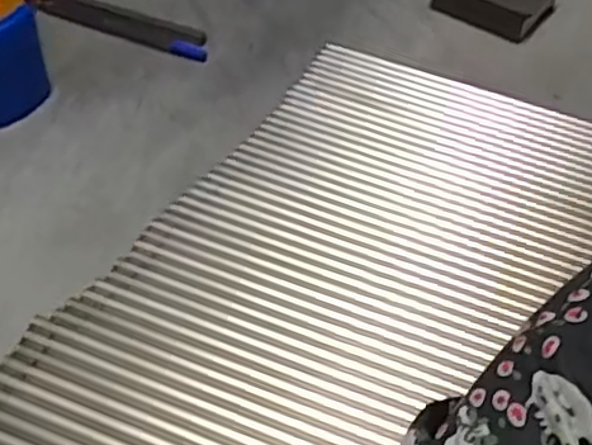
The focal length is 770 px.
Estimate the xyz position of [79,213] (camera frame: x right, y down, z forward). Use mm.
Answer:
(-115, -4, 427)

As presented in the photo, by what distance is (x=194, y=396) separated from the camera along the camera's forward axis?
1.123 feet

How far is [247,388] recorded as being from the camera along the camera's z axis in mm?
344

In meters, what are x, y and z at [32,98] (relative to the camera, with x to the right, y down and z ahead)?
(-0.157, -0.073, 0.485)

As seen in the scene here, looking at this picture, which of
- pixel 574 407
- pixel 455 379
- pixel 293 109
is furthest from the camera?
pixel 293 109

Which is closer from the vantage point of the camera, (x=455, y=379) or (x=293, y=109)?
(x=455, y=379)

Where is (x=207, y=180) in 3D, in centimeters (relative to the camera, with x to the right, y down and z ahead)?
(-4.9, -2.3, 44.3)

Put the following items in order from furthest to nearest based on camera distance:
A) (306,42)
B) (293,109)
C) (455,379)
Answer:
1. (306,42)
2. (293,109)
3. (455,379)

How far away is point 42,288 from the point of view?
0.385 m

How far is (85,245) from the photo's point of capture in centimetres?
40.8

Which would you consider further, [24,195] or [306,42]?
[306,42]

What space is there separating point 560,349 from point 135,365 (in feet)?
0.626

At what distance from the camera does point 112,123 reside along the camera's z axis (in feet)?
1.583

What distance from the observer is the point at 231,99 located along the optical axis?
498mm

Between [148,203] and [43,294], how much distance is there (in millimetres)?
78

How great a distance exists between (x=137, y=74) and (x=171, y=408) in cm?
25.4

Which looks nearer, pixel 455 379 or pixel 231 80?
pixel 455 379

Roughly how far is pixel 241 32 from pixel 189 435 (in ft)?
1.056

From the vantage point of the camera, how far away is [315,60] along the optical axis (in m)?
0.533

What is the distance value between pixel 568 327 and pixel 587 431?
0.130ft

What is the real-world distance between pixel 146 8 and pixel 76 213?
0.203 metres

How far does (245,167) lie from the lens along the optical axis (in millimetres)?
453

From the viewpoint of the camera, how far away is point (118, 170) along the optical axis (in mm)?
453
